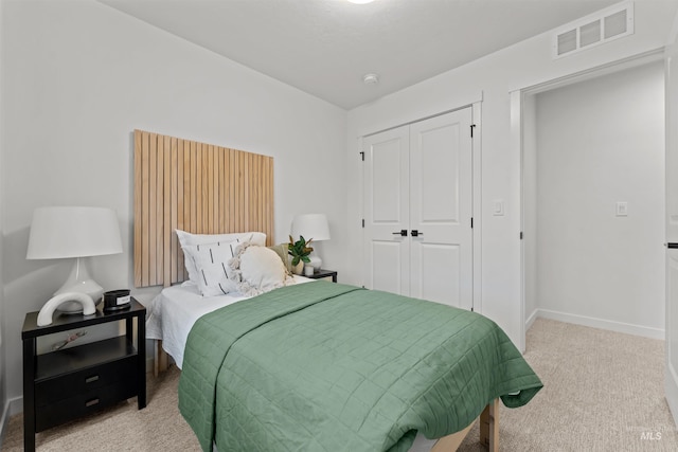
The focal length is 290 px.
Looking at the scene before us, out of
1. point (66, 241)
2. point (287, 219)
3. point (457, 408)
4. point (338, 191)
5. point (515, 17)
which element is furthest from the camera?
point (338, 191)

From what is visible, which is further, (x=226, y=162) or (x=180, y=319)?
(x=226, y=162)

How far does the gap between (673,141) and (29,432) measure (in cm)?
360

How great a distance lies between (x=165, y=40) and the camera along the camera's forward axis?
2.24 metres

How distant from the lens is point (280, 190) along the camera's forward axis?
3.00 metres

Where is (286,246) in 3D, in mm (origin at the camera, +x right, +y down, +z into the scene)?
(-486, 186, 2723)

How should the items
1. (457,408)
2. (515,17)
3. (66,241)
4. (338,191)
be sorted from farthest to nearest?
(338,191)
(515,17)
(66,241)
(457,408)

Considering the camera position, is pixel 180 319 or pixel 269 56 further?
pixel 269 56

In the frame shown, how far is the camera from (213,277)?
77.2 inches

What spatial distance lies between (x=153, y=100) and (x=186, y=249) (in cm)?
114

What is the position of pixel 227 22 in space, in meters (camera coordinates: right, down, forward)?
(-0.81, -1.47, 2.12)

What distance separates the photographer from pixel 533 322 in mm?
3205

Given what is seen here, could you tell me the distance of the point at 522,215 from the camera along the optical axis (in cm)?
241

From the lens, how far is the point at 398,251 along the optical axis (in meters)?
3.29

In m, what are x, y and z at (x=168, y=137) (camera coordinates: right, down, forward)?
(-1.28, -0.67, 2.21)

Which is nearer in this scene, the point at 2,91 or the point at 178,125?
the point at 2,91

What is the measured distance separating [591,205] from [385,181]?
2.15 m

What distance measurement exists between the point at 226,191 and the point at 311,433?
6.96ft

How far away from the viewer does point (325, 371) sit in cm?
94

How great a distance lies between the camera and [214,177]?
2.45 m

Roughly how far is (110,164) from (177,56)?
998 millimetres

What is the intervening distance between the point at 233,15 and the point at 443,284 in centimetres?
284

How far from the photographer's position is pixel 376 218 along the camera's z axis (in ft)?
11.4
